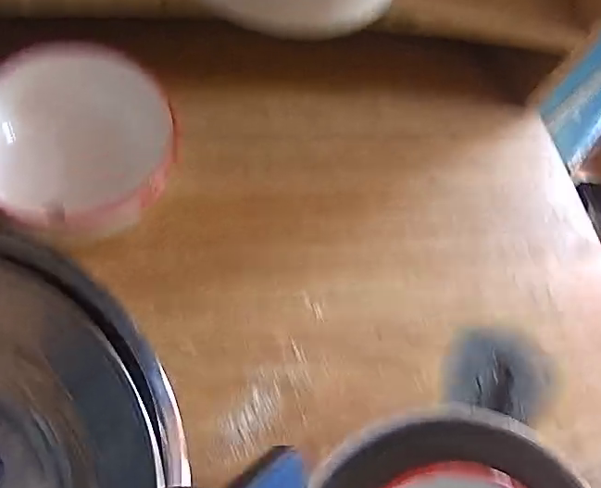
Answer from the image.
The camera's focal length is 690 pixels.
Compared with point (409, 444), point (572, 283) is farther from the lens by five inches.
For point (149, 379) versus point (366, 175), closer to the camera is point (149, 379).
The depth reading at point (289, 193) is twelve inches.
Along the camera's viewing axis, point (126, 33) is thirteen inches out.
